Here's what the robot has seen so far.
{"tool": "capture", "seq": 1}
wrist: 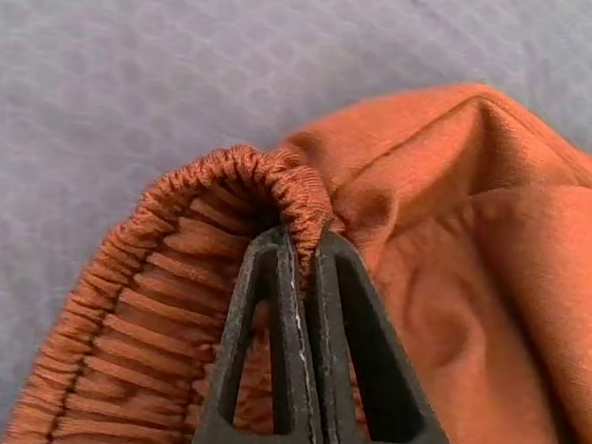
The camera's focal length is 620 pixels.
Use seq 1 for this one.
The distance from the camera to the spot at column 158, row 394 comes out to 12 cm.
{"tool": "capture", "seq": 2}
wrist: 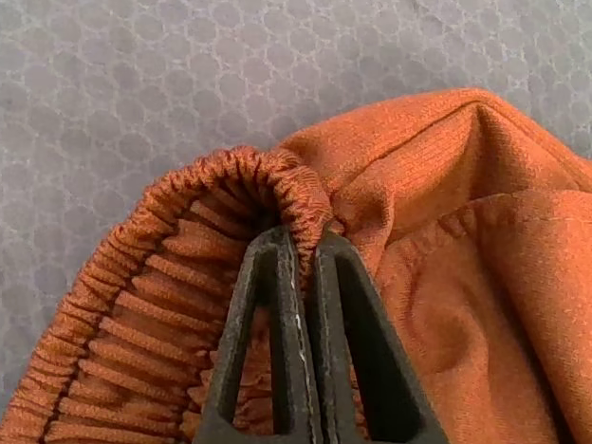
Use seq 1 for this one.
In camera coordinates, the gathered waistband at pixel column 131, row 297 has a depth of 12 cm.
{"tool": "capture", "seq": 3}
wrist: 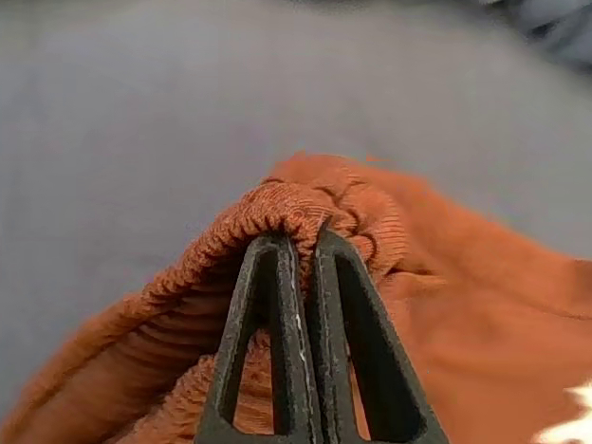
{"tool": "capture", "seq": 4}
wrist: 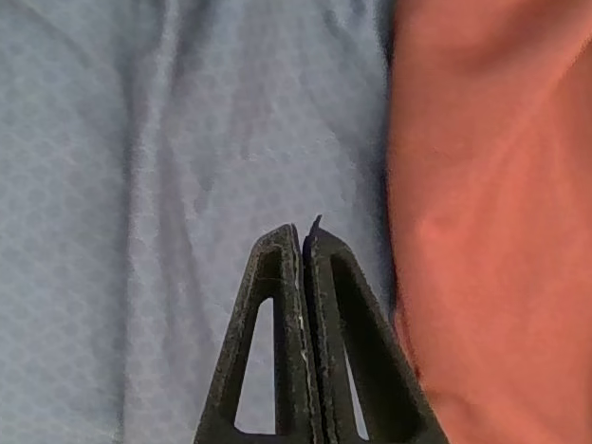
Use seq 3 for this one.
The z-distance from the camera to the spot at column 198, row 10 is 70 cm.
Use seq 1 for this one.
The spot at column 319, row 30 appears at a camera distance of 16 cm.
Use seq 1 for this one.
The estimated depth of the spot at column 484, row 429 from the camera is 13 cm.
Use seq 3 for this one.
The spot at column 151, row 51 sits 64 cm from the camera.
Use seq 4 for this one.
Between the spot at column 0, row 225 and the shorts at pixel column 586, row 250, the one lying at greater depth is the shorts at pixel column 586, row 250.
